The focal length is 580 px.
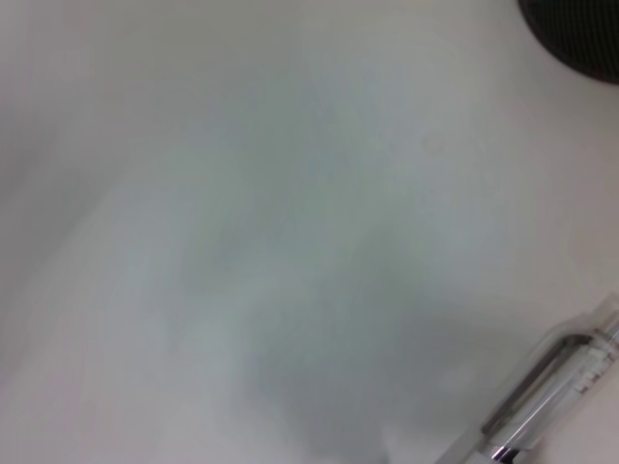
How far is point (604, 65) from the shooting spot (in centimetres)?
18.3

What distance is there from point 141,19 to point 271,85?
53 mm

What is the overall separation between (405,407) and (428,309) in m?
0.03

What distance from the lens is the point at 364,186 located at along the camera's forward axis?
19.8 centimetres

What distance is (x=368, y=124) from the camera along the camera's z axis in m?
0.20

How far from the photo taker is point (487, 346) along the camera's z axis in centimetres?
19.1

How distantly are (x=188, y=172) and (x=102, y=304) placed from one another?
0.06 meters

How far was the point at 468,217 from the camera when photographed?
0.19m

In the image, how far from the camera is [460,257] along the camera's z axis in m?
0.19

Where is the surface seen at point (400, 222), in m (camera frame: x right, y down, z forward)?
(0.028, -0.003, 0.196)

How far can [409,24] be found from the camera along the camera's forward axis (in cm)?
19.9

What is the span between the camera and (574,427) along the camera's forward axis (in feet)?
0.61

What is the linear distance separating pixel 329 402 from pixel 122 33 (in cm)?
14.8

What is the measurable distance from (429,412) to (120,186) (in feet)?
0.43

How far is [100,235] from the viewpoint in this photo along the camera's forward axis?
207mm

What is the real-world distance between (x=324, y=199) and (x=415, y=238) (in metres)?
0.03

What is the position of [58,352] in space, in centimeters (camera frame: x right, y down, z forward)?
(-9.0, 4.2, 20.7)

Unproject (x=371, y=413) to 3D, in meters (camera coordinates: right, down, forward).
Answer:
(0.018, 0.059, 0.194)
